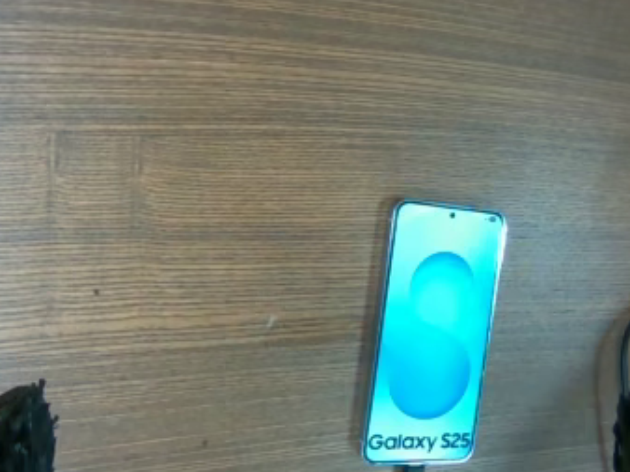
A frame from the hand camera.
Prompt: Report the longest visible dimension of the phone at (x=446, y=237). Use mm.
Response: 145 mm

